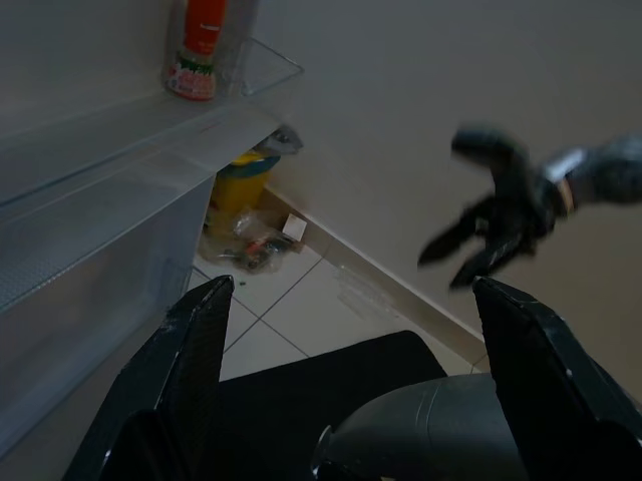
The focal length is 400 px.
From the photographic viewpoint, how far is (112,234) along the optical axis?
0.793 feet

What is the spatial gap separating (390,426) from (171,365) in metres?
0.365

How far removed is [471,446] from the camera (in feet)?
1.036

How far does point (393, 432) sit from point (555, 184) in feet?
0.972

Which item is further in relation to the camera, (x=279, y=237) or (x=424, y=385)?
(x=279, y=237)

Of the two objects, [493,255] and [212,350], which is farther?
[493,255]

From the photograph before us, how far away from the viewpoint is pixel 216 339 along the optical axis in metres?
0.095

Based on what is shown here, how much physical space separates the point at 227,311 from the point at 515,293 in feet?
0.243

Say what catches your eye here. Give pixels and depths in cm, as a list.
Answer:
- bottle (196,50): 35.1 cm

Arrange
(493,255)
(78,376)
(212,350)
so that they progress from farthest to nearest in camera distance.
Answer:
1. (78,376)
2. (493,255)
3. (212,350)

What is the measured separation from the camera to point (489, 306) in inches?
4.13

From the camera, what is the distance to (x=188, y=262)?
586 mm

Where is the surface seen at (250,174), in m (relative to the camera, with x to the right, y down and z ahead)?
(-0.188, -0.167, 1.051)

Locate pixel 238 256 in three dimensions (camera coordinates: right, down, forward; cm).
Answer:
(-23.7, 4.9, 113.5)

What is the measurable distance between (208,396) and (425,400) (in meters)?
0.334

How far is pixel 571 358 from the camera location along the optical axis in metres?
0.075

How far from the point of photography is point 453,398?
1.153ft

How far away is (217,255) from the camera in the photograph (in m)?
1.133
